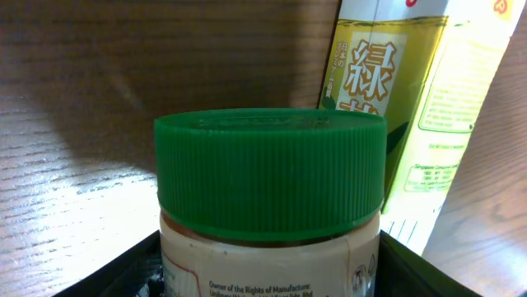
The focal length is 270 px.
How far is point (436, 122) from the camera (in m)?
0.087
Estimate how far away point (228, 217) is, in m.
0.060
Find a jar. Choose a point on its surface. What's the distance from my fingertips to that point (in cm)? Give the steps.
Where the fingertips would meet: at (263, 243), depth ≈ 9.5 cm
Jar: at (270, 190), depth ≈ 5.8 cm
Ahead = object depth − fingertip depth = 5.8 − 9.5 = -3.7 cm
Right of the fingertips ≈ 0.2 cm
Down from the fingertips ≈ -2.5 cm
Straight-line distance = √(ahead² + right² + down²) = √((-3.7)² + 0.2² + (-2.5)²) = 4.5 cm
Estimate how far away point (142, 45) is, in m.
0.094
